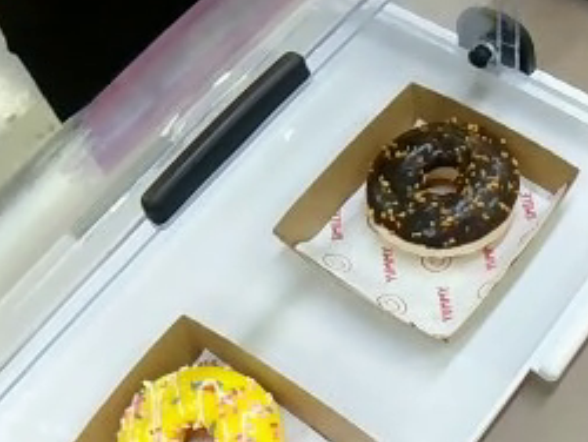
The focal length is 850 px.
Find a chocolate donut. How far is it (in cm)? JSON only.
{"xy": [443, 182], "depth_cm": 51.7}
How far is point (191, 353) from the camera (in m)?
0.499
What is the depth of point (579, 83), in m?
0.572
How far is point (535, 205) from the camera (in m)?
0.524
